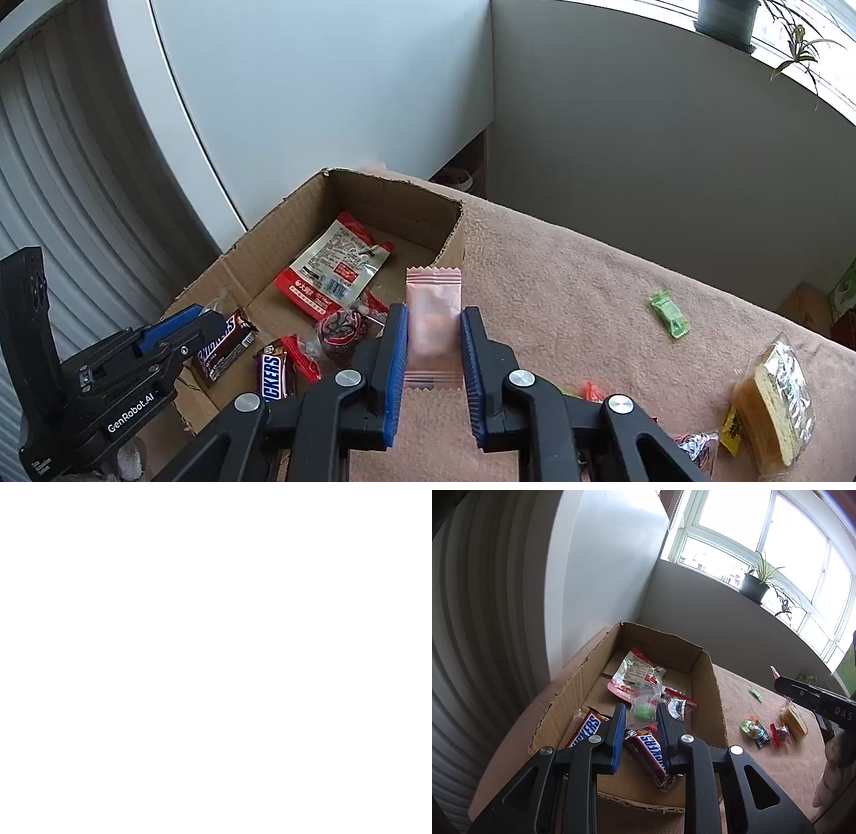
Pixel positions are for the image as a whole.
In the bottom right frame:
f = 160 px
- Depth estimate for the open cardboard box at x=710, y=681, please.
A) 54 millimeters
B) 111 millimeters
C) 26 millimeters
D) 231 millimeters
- D
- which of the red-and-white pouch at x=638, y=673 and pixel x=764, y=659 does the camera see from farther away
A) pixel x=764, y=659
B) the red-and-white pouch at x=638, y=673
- A
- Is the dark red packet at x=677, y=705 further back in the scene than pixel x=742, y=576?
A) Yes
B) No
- B
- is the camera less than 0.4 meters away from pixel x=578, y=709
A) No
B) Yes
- B
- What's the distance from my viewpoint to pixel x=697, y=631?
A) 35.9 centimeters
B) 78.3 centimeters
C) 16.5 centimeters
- B
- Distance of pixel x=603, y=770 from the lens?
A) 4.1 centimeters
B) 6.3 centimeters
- B
